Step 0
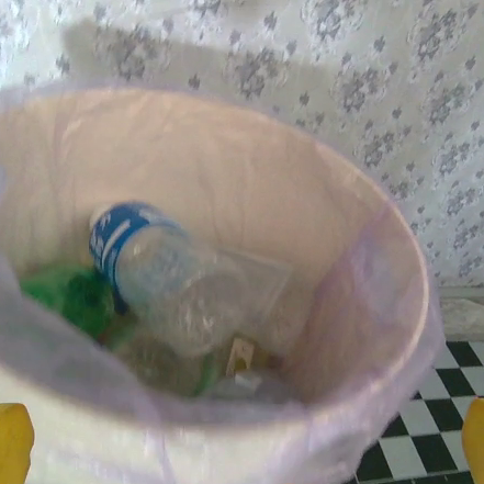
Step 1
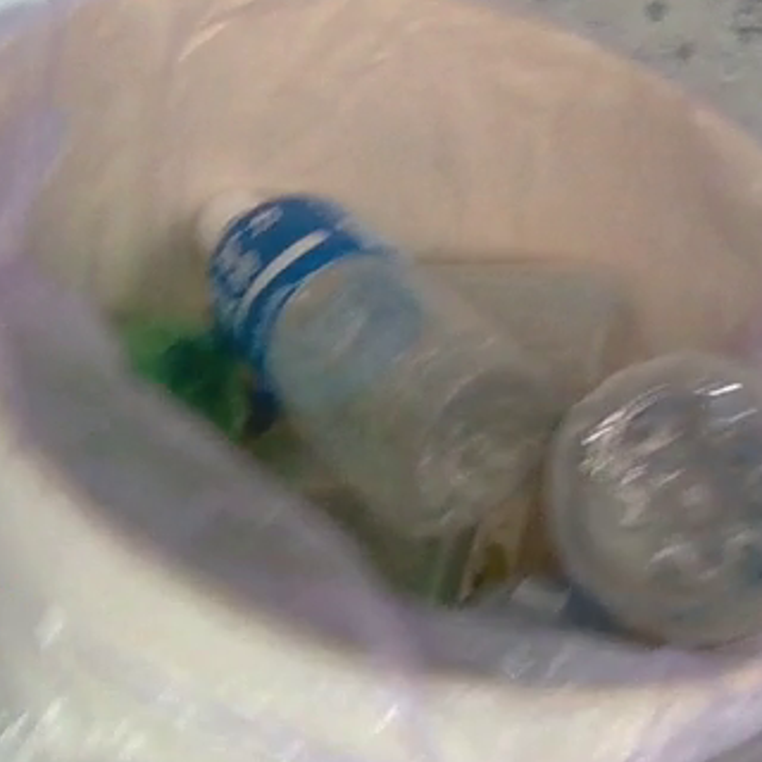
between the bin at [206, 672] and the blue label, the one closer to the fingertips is the bin.
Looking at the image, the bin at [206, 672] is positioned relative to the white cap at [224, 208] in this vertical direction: down.
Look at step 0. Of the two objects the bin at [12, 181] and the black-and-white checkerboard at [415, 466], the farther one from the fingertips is the black-and-white checkerboard.
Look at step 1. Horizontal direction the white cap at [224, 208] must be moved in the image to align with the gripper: right.
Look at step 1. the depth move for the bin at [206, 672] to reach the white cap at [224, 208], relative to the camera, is farther
